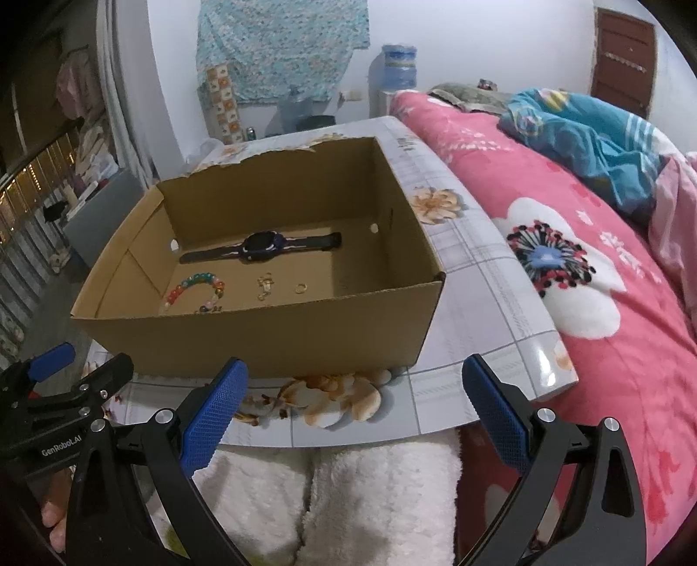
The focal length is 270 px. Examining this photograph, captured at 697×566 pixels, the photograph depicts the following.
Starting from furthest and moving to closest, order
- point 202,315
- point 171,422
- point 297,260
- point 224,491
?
point 297,260 > point 224,491 > point 202,315 > point 171,422

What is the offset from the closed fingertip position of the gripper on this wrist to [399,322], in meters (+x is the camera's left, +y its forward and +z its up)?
(-0.024, 0.027, 0.015)

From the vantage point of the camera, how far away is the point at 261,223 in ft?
1.096

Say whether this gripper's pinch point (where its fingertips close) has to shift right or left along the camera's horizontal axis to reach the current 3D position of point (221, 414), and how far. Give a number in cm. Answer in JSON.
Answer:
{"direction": "left", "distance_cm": 4.8}

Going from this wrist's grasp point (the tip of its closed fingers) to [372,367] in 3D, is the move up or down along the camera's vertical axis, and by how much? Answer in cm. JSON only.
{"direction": "down", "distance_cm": 2.8}

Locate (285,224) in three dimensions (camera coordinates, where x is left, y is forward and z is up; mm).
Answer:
(95, 340, 83)

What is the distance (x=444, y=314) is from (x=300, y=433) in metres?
0.165

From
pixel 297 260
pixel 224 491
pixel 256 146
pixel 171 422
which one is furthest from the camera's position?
pixel 256 146

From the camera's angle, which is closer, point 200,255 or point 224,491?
point 224,491

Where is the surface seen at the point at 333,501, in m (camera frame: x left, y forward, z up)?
(0.019, 0.162, -0.170)

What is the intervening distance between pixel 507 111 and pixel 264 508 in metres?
0.927

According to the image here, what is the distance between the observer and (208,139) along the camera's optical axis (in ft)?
4.945

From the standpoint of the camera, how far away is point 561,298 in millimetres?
221

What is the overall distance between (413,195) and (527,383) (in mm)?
295

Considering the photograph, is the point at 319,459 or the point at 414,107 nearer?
the point at 319,459

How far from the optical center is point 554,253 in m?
0.249

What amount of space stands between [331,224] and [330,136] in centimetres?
40.0

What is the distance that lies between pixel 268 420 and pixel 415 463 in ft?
0.399

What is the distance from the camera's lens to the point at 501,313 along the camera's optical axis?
0.222m

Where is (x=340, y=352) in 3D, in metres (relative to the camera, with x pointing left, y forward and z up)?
(0.012, 0.181, -0.046)

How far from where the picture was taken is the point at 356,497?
0.155m

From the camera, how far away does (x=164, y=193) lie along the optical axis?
27.4 cm

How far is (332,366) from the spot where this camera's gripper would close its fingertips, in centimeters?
7.8

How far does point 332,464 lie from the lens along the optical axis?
0.180 m

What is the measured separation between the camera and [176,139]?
4.254 feet

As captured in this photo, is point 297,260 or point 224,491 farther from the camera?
point 297,260

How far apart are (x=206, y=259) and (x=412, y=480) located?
0.339m
